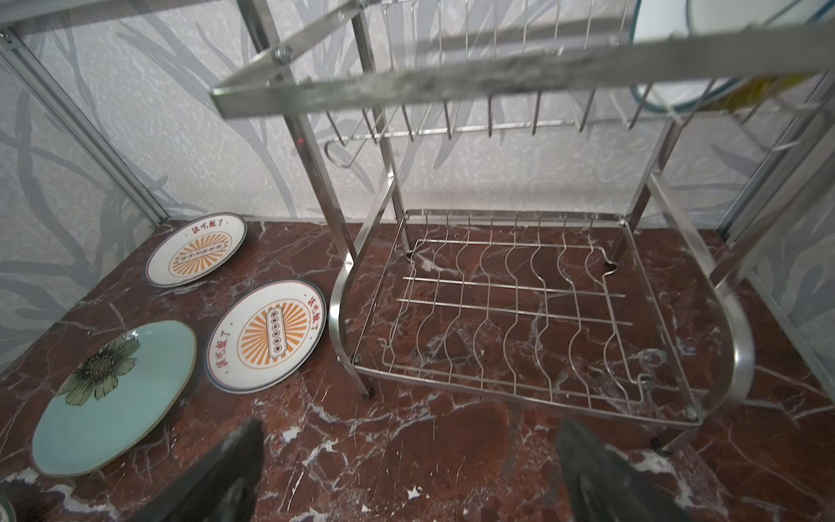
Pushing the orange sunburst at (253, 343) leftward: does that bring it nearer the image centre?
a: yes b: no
b
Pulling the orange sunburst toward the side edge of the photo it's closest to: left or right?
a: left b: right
a
